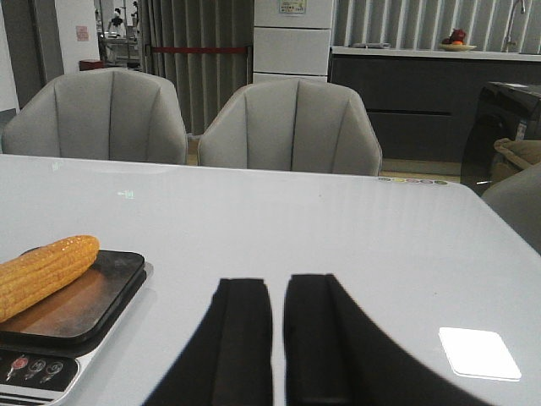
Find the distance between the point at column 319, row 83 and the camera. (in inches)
46.3 in.
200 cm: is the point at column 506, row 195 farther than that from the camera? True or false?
False.
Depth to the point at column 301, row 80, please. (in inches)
47.1 in.
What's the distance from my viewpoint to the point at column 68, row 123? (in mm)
1183 mm.
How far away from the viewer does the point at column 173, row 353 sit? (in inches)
15.0 in.
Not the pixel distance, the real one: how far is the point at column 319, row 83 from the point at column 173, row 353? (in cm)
94.6 cm.
